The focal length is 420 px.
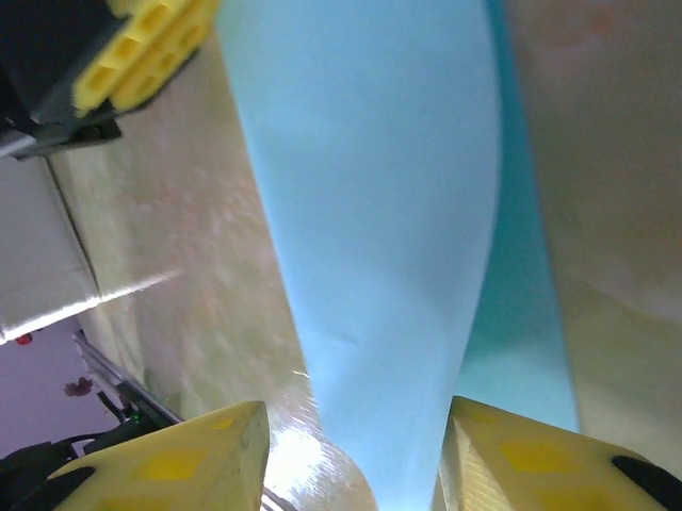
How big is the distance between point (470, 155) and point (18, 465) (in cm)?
44.0

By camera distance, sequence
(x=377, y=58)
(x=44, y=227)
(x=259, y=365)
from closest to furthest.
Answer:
(x=377, y=58) → (x=259, y=365) → (x=44, y=227)

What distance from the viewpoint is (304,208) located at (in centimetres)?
14.6

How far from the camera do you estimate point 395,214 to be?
0.12m

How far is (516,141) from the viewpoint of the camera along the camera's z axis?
90 mm

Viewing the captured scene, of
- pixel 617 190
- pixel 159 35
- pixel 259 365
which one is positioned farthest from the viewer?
pixel 259 365

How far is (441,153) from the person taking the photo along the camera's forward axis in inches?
4.05

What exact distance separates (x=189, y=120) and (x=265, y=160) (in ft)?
0.18

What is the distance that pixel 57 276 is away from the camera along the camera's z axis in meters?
0.39

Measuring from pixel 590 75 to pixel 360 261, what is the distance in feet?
0.26

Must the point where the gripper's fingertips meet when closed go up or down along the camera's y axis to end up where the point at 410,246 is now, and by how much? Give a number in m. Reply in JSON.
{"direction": "up", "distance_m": 0.039}

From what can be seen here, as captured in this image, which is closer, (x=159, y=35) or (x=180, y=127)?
(x=159, y=35)

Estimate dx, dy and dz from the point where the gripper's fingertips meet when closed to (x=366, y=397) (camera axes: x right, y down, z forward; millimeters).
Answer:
(7, 17, 64)

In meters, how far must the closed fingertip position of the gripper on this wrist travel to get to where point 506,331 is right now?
0.05

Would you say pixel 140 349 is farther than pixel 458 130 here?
Yes

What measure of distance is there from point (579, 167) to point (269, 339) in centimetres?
15.5

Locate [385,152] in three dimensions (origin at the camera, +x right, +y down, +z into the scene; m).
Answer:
(0.011, -0.028, 0.114)

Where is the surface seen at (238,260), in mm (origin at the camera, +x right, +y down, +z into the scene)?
(-50, 2, 194)

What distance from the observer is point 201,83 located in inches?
6.50

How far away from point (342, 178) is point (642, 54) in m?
0.08

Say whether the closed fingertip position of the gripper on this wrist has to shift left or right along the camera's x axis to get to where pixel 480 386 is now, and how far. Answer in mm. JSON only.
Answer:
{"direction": "right", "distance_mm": 38}

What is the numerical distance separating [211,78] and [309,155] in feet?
0.19

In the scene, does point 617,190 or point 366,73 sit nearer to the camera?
point 617,190

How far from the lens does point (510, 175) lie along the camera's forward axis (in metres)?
0.09

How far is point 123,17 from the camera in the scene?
10.2cm

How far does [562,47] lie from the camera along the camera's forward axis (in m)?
0.08

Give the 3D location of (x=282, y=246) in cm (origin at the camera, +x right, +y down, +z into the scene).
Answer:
(-2.4, -0.4, 16.4)
